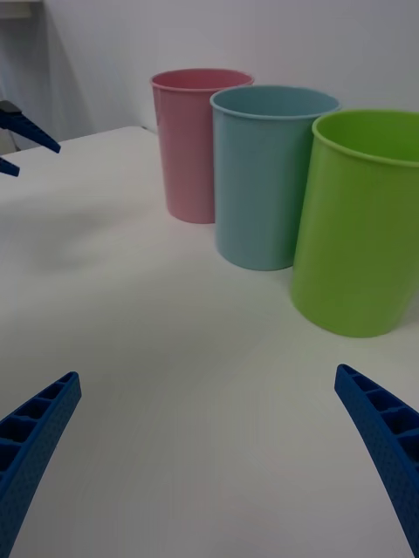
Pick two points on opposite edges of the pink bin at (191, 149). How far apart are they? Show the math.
Real span: about 24.9 cm
Opposite edges: (167, 205), (206, 68)
Span in the image = sqrt((206 - 167)^2 + (205 - 68)^2) = 142 px
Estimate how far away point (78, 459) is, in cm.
31.3
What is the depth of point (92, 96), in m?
1.25
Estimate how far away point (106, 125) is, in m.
1.26
